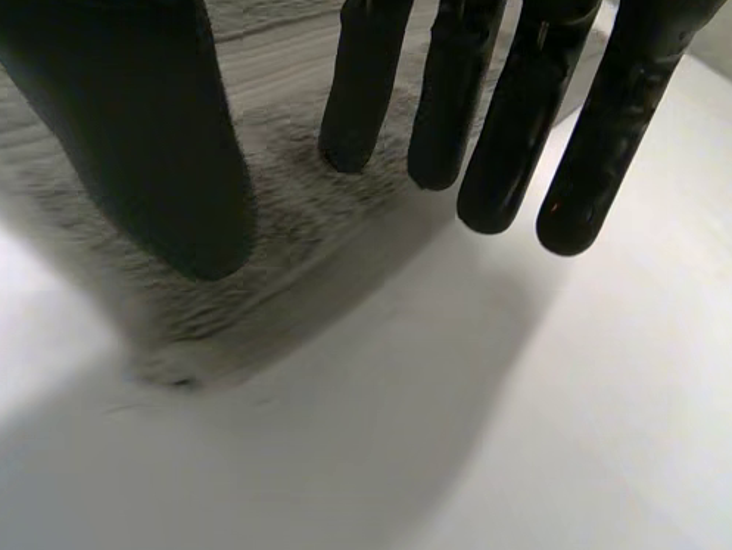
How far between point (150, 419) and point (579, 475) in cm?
9.9

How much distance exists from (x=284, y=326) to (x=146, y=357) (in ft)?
0.104

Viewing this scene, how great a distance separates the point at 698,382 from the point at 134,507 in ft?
0.549

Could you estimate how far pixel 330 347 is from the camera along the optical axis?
138mm

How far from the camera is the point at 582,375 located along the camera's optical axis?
164 millimetres

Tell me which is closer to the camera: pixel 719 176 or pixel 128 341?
pixel 128 341

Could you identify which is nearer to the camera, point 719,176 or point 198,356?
point 198,356

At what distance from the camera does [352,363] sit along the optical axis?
137 millimetres

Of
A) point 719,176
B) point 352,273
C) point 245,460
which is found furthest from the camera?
point 719,176

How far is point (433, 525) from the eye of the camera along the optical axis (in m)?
0.117

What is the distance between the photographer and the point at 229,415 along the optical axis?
0.384 feet

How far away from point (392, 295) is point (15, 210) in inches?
3.59

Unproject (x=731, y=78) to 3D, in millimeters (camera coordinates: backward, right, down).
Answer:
(-542, 352, -189)

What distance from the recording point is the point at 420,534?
115 mm

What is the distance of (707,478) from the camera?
15.6 cm

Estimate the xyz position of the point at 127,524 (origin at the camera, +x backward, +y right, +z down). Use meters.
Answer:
(-0.099, -0.040, 0.042)

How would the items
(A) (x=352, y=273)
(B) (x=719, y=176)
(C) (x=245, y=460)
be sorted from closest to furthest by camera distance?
(C) (x=245, y=460) < (A) (x=352, y=273) < (B) (x=719, y=176)

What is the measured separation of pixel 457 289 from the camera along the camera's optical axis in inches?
6.64

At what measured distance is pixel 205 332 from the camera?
127 mm

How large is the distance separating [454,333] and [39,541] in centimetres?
10.2

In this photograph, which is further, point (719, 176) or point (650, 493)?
point (719, 176)

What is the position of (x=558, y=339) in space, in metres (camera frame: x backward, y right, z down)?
(-0.170, 0.057, 0.019)

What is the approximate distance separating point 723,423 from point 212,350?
0.153 meters
